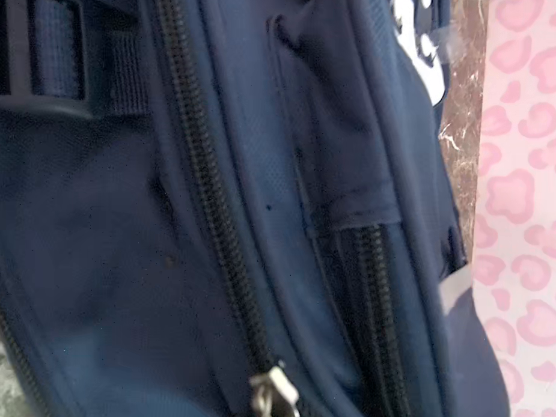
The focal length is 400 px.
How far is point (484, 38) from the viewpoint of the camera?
72.2 centimetres

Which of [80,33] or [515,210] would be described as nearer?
[80,33]

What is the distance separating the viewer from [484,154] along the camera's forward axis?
78.9cm

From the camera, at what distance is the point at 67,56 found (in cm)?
10.1

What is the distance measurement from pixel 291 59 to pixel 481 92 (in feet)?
2.361

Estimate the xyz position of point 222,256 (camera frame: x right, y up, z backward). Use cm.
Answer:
(-1.3, -1.0, -9.3)

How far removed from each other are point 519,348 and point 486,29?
53.2 cm

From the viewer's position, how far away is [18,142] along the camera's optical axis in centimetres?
10.8

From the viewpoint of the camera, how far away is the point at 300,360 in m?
0.093

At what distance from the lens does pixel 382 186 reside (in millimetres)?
97

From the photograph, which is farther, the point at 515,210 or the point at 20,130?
the point at 515,210

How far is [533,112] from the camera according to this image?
744 mm

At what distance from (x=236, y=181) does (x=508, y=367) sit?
0.845 meters

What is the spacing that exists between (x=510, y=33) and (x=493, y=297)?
1.486 feet

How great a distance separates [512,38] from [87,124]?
2.784ft

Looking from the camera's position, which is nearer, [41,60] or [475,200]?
[41,60]

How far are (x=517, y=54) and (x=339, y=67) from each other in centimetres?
81.0

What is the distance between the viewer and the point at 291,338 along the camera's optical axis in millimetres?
92

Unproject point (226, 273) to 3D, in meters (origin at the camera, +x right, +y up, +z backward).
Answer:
(-0.012, -0.014, -0.093)

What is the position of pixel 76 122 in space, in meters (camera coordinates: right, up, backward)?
(-0.059, 0.024, -0.114)

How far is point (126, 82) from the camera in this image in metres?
0.110
